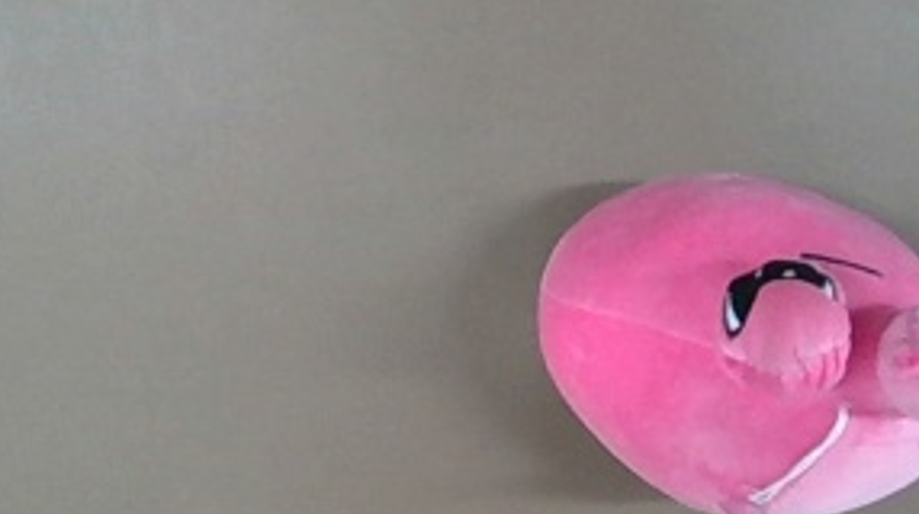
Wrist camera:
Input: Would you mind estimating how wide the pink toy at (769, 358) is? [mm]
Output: About 172 mm across.
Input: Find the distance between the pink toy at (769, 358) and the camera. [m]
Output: Roughly 0.441 m.
